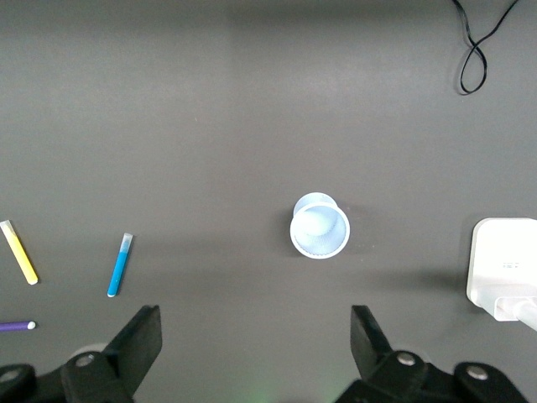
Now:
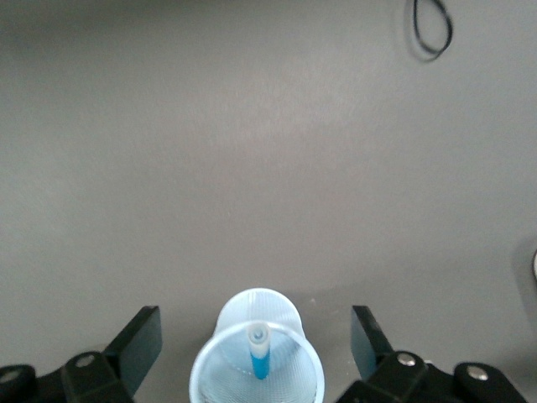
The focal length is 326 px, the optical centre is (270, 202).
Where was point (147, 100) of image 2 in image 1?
[294, 74]
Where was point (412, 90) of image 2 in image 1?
[445, 110]
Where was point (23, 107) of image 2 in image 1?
[227, 60]
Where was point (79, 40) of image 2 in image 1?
[266, 28]
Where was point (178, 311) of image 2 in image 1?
[277, 192]
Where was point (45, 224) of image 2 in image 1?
[223, 128]
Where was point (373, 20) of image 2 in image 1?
[439, 61]
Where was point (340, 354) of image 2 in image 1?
[352, 240]
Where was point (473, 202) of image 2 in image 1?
[454, 184]
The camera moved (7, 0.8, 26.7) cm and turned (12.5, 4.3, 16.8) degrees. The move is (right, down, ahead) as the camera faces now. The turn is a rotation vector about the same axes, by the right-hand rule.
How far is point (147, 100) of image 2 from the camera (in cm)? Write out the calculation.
In image 1: (294, 74)
Lens distortion: small
Corrected for the turn = (294, 74) rotated by (-12.5, -4.3, -16.8) degrees = (243, 152)
Shift in x = 243 − 147 = 96 px
Pixels from centre = 243 − 270 = -27 px
Depth = (focal length × move right − pixels from centre × move ahead) ÷ shift = (326 × 7 − (-27) × 26.7) ÷ 96 = (2282 − (-720.9)) ÷ 96 = 3002.9 ÷ 96 = 31.3 cm
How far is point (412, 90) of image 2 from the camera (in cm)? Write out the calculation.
In image 1: (445, 110)
Lens distortion: small
Corrected for the turn = (445, 110) rotated by (-12.5, -4.3, -16.8) degrees = (386, 145)
Shift in y = 145 − 90 = 55 px
Pixels from centre = 145 − 202 = -57 px
Depth = (focal length × move down − pixels from centre × move ahead) ÷ shift = (326 × 0.8 − (-57) × 26.7) ÷ 55 = (260.8 − (-1521.9)) ÷ 55 = 1782.7 ÷ 55 = 32.4 cm
